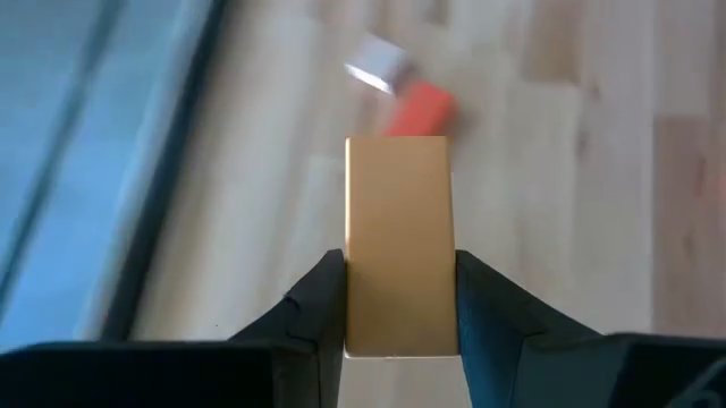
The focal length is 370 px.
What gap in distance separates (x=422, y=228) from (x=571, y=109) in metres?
0.202

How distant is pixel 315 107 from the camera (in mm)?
280

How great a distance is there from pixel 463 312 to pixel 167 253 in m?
0.254

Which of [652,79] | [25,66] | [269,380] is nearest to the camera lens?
[269,380]

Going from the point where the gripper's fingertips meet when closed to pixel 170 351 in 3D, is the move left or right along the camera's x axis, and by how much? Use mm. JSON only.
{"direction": "left", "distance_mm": 29}

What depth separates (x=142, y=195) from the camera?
0.278m

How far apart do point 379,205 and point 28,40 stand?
0.473m

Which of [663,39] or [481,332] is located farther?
[663,39]

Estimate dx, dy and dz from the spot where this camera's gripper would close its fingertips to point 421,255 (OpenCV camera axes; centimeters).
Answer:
(0.4, -0.7, -1.6)

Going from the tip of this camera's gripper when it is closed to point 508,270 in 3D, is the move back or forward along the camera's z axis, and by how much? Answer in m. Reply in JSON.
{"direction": "forward", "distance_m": 0.114}

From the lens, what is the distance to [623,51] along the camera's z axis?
243mm

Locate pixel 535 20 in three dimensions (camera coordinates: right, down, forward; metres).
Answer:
(0.122, -0.134, 0.261)

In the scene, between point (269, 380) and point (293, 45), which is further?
point (293, 45)

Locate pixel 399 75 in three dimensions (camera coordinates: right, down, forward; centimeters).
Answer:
(2.5, -9.7, 26.9)

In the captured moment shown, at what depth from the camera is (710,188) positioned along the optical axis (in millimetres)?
212

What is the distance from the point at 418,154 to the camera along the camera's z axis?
10.1 cm

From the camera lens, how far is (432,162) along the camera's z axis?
10.0cm

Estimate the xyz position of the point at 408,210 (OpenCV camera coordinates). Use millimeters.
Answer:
(11, 1, 96)

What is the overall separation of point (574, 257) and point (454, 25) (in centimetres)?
18.5

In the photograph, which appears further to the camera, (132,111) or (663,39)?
(132,111)

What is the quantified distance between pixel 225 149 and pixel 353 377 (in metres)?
0.192

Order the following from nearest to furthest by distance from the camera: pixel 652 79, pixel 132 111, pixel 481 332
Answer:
pixel 481 332 < pixel 652 79 < pixel 132 111

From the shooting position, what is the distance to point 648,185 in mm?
219

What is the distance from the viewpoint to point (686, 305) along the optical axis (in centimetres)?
20.1

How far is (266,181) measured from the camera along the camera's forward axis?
272 mm

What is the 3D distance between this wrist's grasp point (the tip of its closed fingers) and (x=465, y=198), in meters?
0.144
